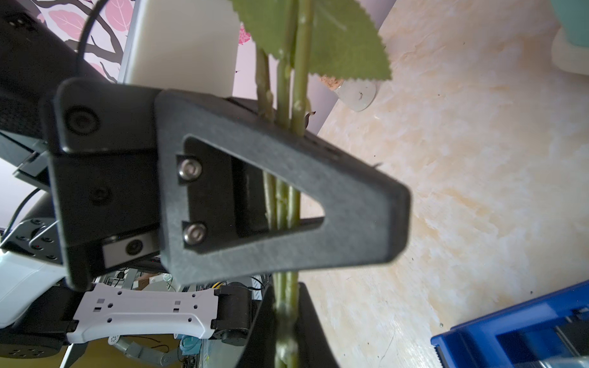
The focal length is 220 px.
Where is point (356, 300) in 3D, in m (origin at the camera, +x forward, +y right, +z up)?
(0.340, 0.093, -0.165)

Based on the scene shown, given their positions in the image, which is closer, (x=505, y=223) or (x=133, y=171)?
(x=133, y=171)

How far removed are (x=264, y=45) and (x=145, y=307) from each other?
16.10 inches

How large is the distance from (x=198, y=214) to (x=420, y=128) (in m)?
0.357

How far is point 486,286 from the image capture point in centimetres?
22.6

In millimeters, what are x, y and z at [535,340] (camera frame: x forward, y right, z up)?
(164, 170, -103)

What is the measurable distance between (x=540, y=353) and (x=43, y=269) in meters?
0.400

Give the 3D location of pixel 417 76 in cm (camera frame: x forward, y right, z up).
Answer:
(36.8, 20.9, 17.1)

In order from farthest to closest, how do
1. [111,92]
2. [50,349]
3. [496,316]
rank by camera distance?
[50,349]
[496,316]
[111,92]

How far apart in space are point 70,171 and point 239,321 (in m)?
0.400

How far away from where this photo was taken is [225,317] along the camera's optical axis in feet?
1.255

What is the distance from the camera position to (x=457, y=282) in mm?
245

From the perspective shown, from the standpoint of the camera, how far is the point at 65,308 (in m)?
0.285

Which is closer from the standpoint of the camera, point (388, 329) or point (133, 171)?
point (133, 171)

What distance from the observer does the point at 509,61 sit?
0.863 ft

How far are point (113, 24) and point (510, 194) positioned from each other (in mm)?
668

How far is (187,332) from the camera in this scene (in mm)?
359

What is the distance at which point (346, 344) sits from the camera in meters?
0.333

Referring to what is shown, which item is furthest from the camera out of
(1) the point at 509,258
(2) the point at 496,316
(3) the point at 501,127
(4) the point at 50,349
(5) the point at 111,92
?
(4) the point at 50,349

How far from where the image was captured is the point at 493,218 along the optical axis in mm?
235

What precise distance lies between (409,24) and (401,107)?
17.6 cm

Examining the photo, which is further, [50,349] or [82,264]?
[50,349]

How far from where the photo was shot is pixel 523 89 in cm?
24.4
